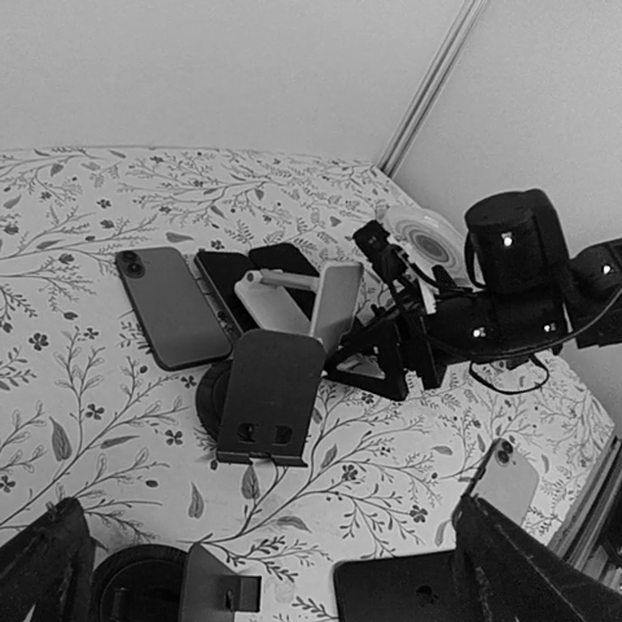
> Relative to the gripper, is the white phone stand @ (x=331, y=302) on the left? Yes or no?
No
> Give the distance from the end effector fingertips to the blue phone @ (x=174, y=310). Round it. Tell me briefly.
It measures 32 cm.
